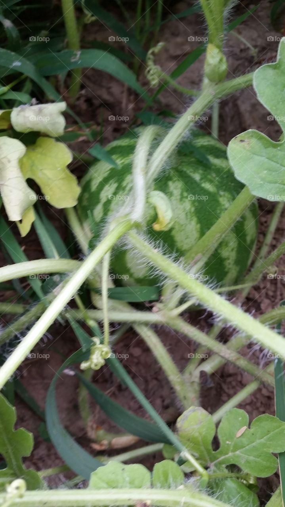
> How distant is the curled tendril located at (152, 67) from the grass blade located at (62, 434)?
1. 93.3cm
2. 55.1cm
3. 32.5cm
3
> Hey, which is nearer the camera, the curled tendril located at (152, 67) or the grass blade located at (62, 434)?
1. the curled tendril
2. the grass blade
2
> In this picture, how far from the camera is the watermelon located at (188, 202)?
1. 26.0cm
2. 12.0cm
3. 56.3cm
3
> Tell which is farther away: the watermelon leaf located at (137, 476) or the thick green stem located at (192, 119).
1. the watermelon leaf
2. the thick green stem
2
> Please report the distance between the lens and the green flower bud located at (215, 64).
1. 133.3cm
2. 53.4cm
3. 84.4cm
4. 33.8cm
2
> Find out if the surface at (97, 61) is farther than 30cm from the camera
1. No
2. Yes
2
